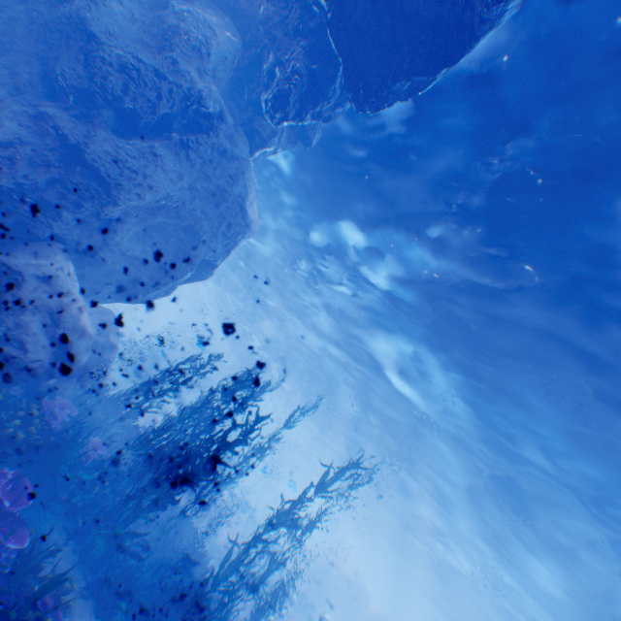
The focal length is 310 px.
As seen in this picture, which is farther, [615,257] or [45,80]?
[45,80]

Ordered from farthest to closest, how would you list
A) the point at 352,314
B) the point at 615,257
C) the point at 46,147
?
the point at 352,314
the point at 46,147
the point at 615,257

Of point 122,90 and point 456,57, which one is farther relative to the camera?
point 122,90

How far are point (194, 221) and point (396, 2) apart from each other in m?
8.12

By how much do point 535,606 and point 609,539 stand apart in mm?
9713

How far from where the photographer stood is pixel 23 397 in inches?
324

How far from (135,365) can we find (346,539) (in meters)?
41.2

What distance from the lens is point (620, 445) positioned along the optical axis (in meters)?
8.94

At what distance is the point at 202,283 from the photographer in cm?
3975

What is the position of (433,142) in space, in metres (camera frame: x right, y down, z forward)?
(3.51, -4.81, 8.87)

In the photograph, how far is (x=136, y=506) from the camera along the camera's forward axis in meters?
8.20

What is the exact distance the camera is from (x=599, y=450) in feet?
31.2

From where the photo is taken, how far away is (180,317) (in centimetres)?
7425

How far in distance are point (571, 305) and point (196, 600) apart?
12.9 m

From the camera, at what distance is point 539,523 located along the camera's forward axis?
42.9 ft

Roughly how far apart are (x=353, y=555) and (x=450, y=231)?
2304 inches

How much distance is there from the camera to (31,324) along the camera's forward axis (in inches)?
297

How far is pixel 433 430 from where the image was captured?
15820mm

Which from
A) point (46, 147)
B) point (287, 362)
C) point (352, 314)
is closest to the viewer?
point (46, 147)

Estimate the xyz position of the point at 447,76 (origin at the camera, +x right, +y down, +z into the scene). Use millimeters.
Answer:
(3451, -5890, 7805)

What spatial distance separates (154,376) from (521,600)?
22977 millimetres

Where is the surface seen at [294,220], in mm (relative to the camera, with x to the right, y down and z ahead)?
(-841, -4715, 16312)

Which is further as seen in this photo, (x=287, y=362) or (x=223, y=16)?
(x=287, y=362)
